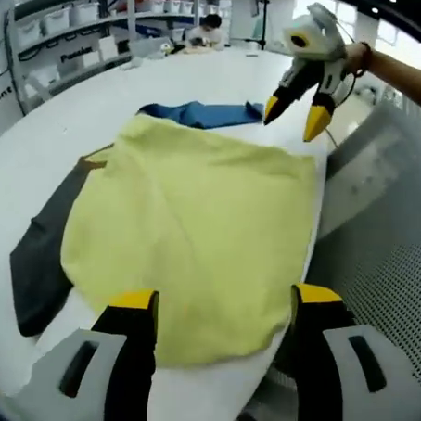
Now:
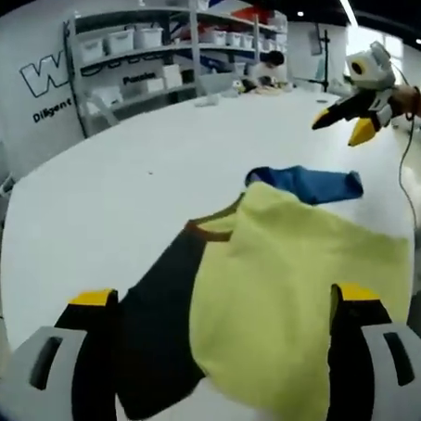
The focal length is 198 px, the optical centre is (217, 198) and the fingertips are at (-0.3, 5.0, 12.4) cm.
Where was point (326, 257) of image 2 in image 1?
[201, 168]
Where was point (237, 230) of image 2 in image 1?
[113, 155]
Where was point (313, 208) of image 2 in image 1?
[191, 129]
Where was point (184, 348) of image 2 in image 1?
[57, 258]
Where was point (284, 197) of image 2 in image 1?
[160, 122]
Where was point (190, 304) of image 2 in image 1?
[68, 220]
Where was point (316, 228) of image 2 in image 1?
[191, 145]
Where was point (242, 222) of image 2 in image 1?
[117, 148]
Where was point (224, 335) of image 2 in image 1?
[89, 240]
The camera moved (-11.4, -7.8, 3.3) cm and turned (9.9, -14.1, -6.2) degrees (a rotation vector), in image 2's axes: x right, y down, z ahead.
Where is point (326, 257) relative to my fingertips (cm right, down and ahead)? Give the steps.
Same point in image 1: (201, 168)
Lens distortion: too large to triangulate
Estimated depth ≈ 25.0 cm
Right of the camera ≈ 16.2 cm
Down from the camera ≈ 8.6 cm
From the fingertips = (right, down, depth) - fingertips = (16.2, 8.6, 25.0) - (-0.3, 5.0, 12.4) = (16.5, 3.6, 12.6) cm
Between the fingers? no
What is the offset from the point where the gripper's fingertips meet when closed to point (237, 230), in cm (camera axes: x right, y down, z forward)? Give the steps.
Same point in image 1: (113, 155)
Lens distortion: too large to triangulate
Estimated depth ≈ 28.6 cm
Right of the camera = (x - centre x) * depth / focal length = (237 - 217) * 28.6 / 198 = 2.9 cm
Down from the camera = (y - centre y) * depth / focal length = (230 - 198) * 28.6 / 198 = 4.6 cm
From the fingertips = (right, down, depth) - fingertips = (2.9, 4.6, 28.6) - (-0.3, 5.0, 12.4) = (3.2, -0.4, 16.2) cm
Between the fingers? no
